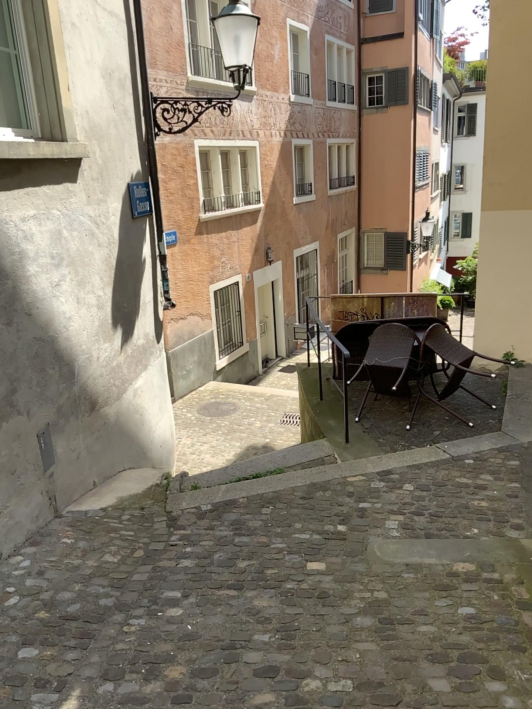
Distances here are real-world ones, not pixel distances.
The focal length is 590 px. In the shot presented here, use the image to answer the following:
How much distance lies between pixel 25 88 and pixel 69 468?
8.46 ft

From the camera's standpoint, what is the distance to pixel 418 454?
4.82 metres

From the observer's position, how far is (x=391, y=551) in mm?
3354

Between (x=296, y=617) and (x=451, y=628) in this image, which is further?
(x=296, y=617)

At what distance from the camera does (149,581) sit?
10.3 feet

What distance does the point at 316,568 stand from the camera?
3.20 m

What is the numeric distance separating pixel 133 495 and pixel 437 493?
222 cm

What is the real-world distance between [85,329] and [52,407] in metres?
0.70

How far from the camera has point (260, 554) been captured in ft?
11.2

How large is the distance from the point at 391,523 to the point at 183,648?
66.5 inches

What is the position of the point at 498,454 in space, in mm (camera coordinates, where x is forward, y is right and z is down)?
(4719, 1851, 814)

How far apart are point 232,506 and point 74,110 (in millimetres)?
3011

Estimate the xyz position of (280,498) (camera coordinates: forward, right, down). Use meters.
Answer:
(4.27, 0.09, 1.06)

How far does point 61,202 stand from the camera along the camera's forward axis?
156 inches

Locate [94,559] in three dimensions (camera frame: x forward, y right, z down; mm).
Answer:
(3402, -996, 1193)

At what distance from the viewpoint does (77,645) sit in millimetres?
2590

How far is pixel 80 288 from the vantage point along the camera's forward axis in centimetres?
430

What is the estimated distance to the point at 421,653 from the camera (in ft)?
7.82

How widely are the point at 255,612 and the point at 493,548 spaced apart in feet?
4.64
